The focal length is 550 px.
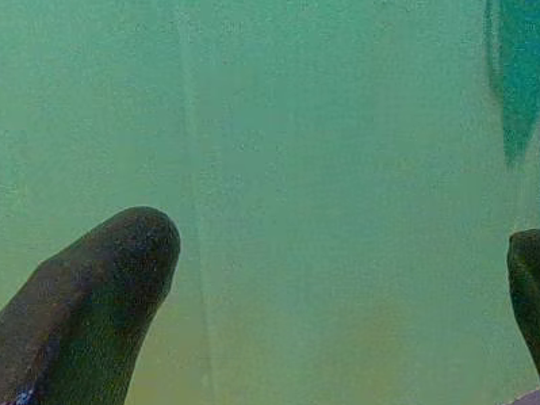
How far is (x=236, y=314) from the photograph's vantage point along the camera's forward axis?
7.58 inches

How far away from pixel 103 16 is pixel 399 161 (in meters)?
0.110

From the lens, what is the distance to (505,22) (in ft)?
0.645

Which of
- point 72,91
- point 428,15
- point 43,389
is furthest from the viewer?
point 428,15

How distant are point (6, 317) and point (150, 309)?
0.028 m

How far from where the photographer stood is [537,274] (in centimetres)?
8.9

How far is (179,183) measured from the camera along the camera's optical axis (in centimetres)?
16.5

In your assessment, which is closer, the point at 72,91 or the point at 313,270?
the point at 72,91

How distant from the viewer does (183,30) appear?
15.2cm

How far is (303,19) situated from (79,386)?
12.7cm

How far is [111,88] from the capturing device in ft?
0.487

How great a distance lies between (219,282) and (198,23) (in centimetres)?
8.2

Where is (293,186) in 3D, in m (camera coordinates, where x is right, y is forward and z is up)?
(0.008, 0.183, 0.005)

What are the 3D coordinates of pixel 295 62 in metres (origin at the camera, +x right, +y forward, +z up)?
(0.008, 0.168, 0.043)

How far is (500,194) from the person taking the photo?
224mm

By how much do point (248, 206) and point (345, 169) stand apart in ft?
0.121

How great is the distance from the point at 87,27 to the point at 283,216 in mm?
84

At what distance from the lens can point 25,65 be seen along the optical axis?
0.139 m

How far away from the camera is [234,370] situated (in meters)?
0.202

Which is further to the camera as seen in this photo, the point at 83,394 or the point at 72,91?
the point at 72,91

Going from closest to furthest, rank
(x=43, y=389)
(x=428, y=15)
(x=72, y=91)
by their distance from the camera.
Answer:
(x=43, y=389) < (x=72, y=91) < (x=428, y=15)

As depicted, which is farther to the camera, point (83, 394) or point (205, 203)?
point (205, 203)

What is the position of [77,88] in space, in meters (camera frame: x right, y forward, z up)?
(-0.050, 0.145, 0.030)
